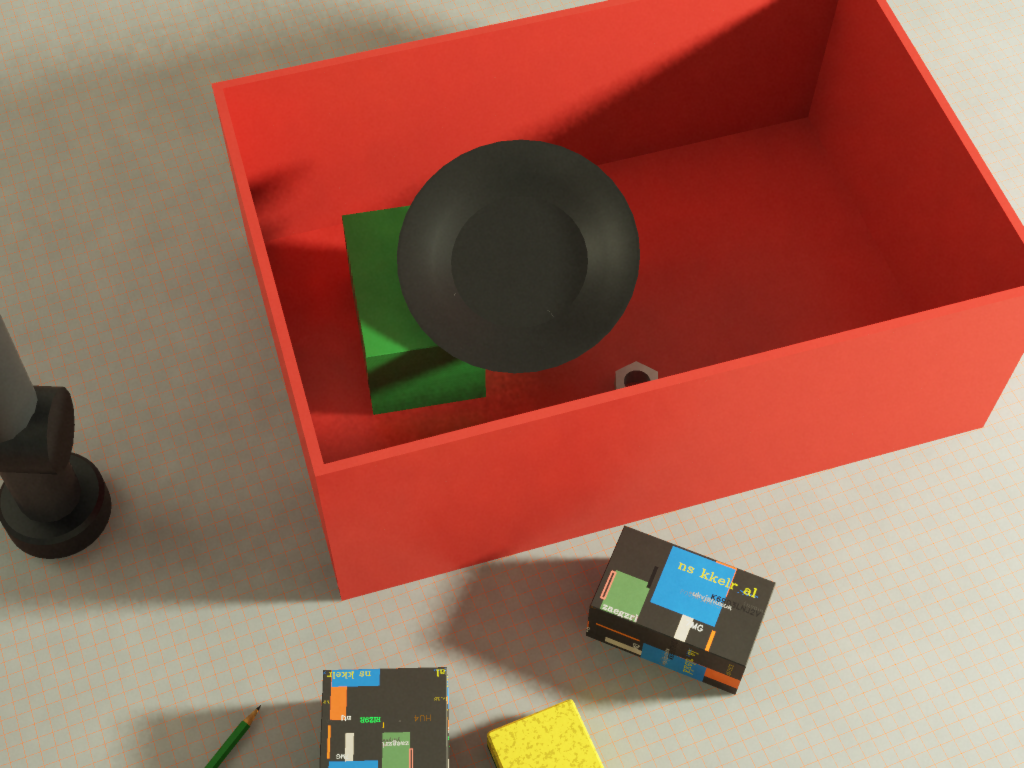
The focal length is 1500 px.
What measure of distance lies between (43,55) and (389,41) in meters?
0.370

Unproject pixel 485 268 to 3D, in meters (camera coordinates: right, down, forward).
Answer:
(-0.023, -0.101, 1.308)

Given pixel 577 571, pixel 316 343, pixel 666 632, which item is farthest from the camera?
pixel 316 343

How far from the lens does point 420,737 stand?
1138 mm

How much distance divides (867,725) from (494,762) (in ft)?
0.999

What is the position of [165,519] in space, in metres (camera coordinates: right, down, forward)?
(-0.303, 0.118, 1.307)

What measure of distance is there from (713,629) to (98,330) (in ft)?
2.109

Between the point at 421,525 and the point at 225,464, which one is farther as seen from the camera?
the point at 225,464

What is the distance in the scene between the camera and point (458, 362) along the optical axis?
1.315 meters

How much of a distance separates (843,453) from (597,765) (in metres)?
0.362

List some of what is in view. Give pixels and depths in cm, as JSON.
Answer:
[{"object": "plate", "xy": [518, 256], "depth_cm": 130.8}]

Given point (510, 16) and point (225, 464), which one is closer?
point (225, 464)

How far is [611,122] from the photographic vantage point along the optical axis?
1.472m

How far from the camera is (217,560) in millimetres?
1287

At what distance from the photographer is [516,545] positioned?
4.196 ft

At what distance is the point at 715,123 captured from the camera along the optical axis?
1.522 meters

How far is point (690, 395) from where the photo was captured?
1.148m

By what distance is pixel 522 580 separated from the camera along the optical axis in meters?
1.279
